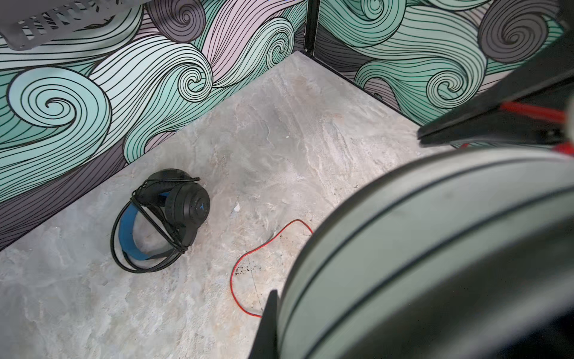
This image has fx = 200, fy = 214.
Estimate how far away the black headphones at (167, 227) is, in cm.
46.3
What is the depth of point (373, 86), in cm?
73.3
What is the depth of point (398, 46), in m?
0.601
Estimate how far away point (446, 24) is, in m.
0.500
